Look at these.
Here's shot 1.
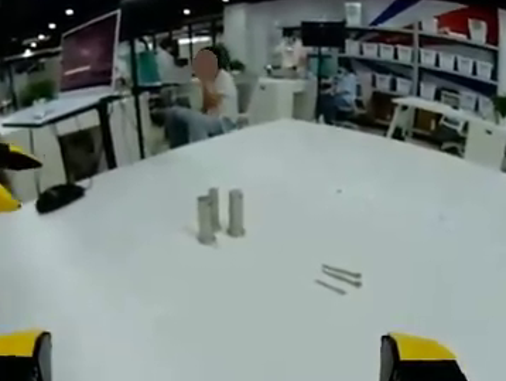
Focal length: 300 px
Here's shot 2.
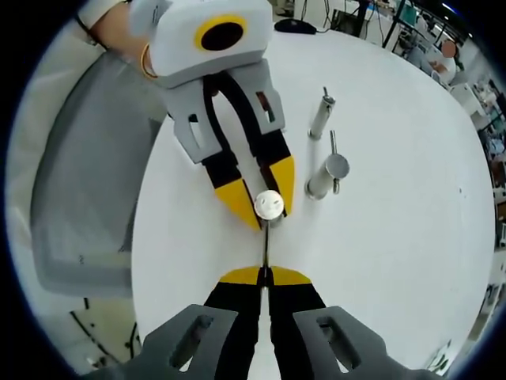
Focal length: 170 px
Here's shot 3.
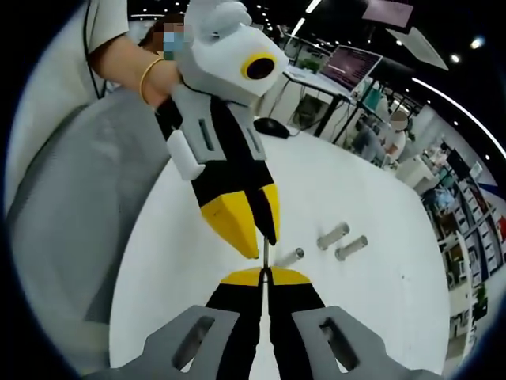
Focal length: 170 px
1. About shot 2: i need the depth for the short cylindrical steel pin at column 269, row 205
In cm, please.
11 centimeters
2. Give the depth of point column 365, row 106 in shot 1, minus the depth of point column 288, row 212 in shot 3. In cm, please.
462 centimeters
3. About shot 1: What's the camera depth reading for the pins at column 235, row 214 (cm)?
41 centimeters
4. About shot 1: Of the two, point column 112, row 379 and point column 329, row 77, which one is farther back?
point column 329, row 77
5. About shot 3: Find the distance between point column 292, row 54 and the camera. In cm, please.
341 centimeters
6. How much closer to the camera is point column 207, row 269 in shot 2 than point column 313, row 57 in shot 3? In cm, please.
328 centimeters
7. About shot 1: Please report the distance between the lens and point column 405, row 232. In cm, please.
44 centimeters
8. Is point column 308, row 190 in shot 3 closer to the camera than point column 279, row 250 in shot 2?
no
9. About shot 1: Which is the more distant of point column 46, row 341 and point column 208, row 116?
point column 208, row 116
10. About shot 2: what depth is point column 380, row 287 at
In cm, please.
14 centimeters
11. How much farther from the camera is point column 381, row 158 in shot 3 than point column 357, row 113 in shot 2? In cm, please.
147 centimeters
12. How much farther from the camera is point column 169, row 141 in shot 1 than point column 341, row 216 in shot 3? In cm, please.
235 centimeters
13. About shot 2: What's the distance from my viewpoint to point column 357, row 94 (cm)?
21 centimeters
